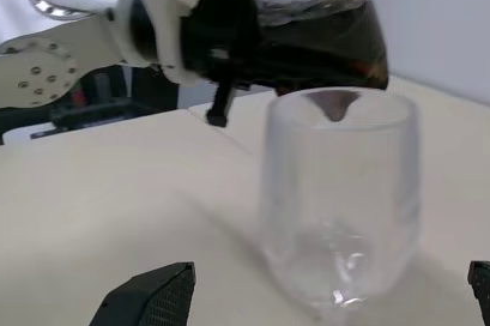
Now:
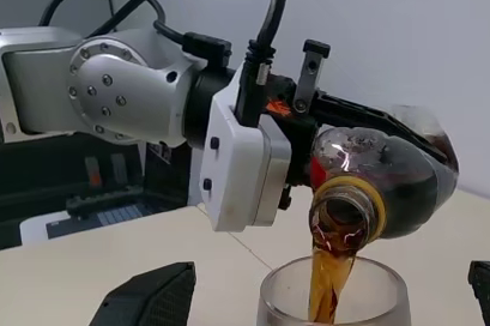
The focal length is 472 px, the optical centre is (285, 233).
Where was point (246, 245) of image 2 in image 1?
[240, 143]
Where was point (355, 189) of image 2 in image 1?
moved
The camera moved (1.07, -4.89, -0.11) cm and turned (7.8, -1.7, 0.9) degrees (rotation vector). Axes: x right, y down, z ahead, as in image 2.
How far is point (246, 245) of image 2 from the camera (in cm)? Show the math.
Same point in image 1: (240, 143)
Lens distortion: small
Corrected for the turn = (240, 143) rotated by (-7.8, 1.7, -0.9) degrees = (254, 209)
Disparity in y = 209 - 245 = -36 px
Pixels from centre = 209 - 233 = -24 px
Depth = (focal length · move down - pixels from centre · move ahead) / disparity = (472 · (-4.89) - (-24) · (-0.11)) / (-36) = (-2308.08 - 2.64) / (-36) = -2310.72 / (-36) = 64.2 cm
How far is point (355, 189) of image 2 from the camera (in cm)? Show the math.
Same point in image 1: it moved, so can't triangulate
Estimated depth ≈ 16.5 cm
